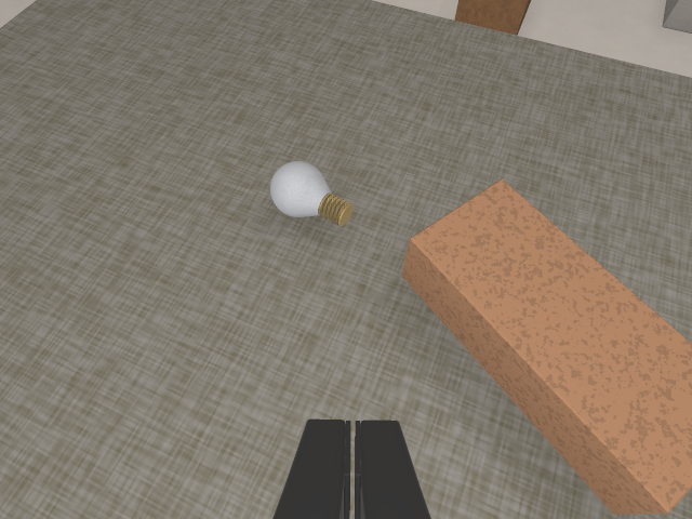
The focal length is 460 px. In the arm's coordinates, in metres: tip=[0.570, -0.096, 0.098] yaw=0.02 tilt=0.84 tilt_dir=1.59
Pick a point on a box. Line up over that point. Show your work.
Box: pixel (564, 345)
Spot straight below the gripper: (352, 481)
Offset right in the picture ≈ 0.084 m
Offset up in the picture ≈ 0.047 m
Picture right, in the arm's axes = (cos(yaw), sin(yaw)) = (cos(0.02), sin(0.02)) = (1.000, 0.020)
Picture up, in the arm's axes = (-sin(yaw), cos(yaw)) = (-0.020, 1.000)
Move = offset right × picture right + offset up × picture up = 0.084 × (1.000, 0.020) + 0.047 × (-0.020, 1.000) = (0.083, 0.049) m
New position = tip + move = (0.570, -0.096) + (0.083, 0.049) = (0.653, -0.047) m
Length of the move = √(0.083² + 0.049²) = 0.096 m
Lined up already (within 0.02 m)? 0.096 ≥ 0.02, so no
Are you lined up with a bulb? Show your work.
Bulb: pixel (307, 194)
Spot straight below the gripper: (352, 481)
Offset right in the picture ≈ -0.024 m
Offset up in the picture ≈ 0.134 m
Picture right, in the arm's axes = (cos(yaw), sin(yaw)) = (cos(0.02), sin(0.02)) = (1.000, 0.020)
Picture up, in the arm's axes = (-sin(yaw), cos(yaw)) = (-0.020, 1.000)
Move = offset right × picture right + offset up × picture up = -0.024 × (1.000, 0.020) + 0.134 × (-0.020, 1.000) = (-0.027, 0.134) m
New position = tip + move = (0.570, -0.096) + (-0.027, 0.134) = (0.543, 0.038) m
Length of the move = √((-0.027)² + 0.134²) = 0.137 m
Lined up (within 0.02 m)? 0.137 ≥ 0.02, so no
